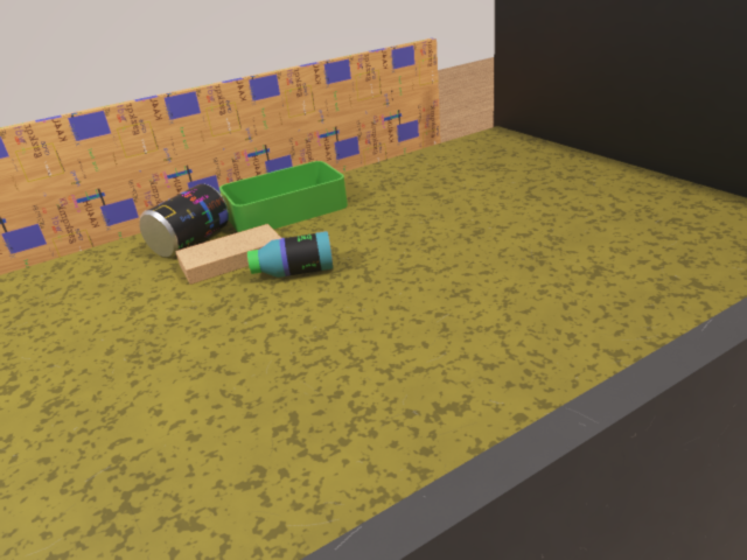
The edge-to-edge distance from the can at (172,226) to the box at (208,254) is 0.3 in.
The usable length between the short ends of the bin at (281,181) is 6.8 in.
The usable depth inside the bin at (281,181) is 1.8 in.
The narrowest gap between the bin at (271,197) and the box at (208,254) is 1.0 in.
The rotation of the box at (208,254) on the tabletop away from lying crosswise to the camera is 28°.
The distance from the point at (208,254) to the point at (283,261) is 4.8 in.
